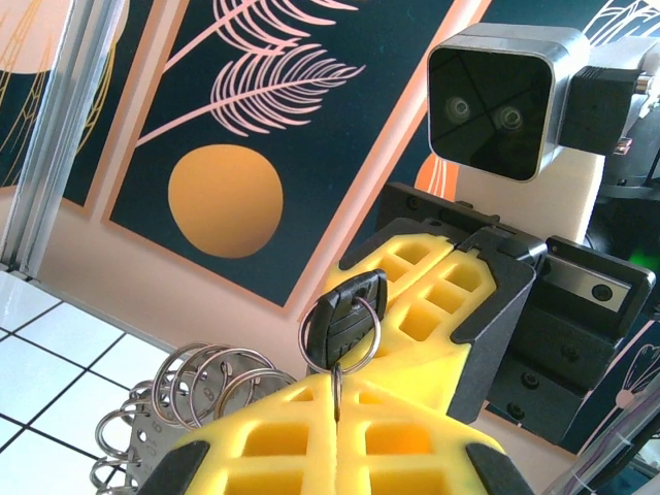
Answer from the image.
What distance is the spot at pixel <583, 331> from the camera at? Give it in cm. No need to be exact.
14 cm or so.

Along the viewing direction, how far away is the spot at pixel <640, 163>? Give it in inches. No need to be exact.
7 in from the camera.

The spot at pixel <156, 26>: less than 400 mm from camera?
No.

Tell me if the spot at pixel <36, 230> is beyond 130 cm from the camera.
No.

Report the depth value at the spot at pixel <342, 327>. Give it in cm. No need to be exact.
10 cm.

